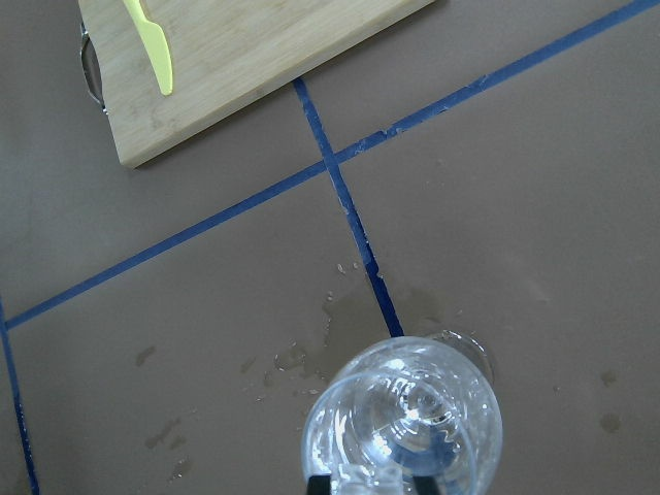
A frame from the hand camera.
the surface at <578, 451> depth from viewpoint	0.317 m
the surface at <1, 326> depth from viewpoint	0.510 m
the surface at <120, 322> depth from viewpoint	0.456 m
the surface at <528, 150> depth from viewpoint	0.347 m
